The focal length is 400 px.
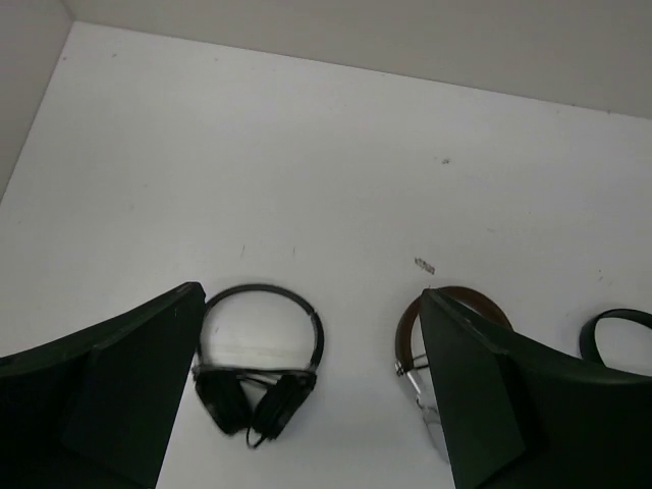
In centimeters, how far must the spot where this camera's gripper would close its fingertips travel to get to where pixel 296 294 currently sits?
33.5

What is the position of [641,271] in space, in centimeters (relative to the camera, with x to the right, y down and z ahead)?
(45.4, 3.3, 56.9)

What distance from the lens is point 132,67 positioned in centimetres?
57.4

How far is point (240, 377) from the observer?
0.445 m

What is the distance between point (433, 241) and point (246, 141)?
11.57 inches

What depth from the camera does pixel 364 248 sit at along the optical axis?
52.9cm

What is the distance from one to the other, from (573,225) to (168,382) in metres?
0.619

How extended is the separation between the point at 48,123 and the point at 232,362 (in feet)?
1.325

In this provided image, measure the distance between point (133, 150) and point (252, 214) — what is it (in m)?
0.183

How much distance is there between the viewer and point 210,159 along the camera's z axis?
1.777ft

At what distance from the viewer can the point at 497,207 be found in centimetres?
57.3

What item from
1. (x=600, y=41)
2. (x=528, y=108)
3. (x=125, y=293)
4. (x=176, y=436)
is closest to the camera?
(x=176, y=436)

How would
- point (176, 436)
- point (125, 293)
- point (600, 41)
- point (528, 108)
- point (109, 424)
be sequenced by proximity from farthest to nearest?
point (528, 108)
point (600, 41)
point (125, 293)
point (176, 436)
point (109, 424)

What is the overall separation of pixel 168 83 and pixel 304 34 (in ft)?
0.679

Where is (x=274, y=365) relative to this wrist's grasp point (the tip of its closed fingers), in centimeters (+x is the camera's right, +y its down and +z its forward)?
(-5.4, 12.0, 31.9)

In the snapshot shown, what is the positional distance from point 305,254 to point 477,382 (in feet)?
1.405

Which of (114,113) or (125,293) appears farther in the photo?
(114,113)

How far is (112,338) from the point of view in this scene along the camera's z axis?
0.092 meters

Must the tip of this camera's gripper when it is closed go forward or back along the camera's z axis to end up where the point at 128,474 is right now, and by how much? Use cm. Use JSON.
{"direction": "back", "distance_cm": 5.3}

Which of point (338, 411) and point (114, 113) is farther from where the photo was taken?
point (114, 113)

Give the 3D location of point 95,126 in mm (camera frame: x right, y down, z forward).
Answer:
(-312, -164, 536)

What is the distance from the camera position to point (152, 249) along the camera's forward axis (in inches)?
19.43

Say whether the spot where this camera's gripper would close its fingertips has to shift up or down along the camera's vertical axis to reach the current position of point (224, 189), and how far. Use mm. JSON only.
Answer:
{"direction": "up", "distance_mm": 94}

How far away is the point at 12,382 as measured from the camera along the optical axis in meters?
0.061

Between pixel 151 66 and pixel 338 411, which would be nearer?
pixel 338 411

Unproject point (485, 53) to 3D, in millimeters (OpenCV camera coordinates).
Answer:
(228, -279, 568)

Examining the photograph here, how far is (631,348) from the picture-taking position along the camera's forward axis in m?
0.529
